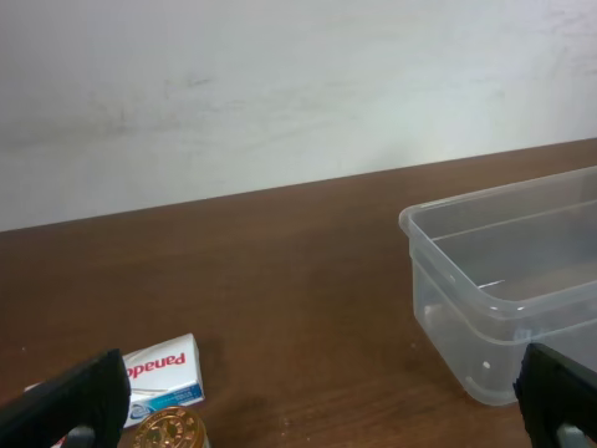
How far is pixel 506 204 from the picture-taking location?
1.078 feet

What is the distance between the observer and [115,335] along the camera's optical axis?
1.244ft

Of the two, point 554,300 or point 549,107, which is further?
point 549,107

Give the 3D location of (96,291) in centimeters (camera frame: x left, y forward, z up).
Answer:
(21.5, 44.6, -7.3)

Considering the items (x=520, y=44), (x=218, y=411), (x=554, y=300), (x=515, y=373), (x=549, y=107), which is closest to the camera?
(x=554, y=300)

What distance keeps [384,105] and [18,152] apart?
51.1cm

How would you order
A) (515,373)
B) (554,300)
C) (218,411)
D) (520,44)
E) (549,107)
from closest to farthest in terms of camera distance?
(554,300)
(515,373)
(218,411)
(520,44)
(549,107)

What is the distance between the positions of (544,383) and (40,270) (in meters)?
0.552

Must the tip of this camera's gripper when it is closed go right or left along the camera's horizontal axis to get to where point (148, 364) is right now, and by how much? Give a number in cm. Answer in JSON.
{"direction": "left", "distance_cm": 11.5}

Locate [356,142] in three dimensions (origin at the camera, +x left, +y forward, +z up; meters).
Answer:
(-0.090, 0.618, 0.125)

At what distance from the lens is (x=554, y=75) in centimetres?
61.0

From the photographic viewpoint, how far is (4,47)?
506 mm

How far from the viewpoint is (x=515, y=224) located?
340 mm

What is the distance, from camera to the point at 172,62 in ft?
1.758

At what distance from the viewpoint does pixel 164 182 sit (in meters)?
0.608

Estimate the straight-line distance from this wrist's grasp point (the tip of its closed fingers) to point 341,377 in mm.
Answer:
225

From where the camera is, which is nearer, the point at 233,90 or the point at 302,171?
the point at 233,90

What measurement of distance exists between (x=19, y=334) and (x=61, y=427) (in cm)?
39.9

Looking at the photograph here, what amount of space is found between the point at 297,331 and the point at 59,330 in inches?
9.09

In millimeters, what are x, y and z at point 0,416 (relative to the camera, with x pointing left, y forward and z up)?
(47, 67, -31)

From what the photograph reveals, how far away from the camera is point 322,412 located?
0.918 feet

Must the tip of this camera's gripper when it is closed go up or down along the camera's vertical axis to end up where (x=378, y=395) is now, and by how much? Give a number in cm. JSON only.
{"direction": "down", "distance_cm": 8.9}

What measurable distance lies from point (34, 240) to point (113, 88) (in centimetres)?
23.2

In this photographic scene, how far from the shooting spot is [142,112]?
559mm

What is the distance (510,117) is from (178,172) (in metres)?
0.530

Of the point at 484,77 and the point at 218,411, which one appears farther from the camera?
the point at 484,77

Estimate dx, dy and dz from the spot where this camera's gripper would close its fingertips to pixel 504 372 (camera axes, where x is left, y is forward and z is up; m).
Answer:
(-0.124, 0.150, -0.060)
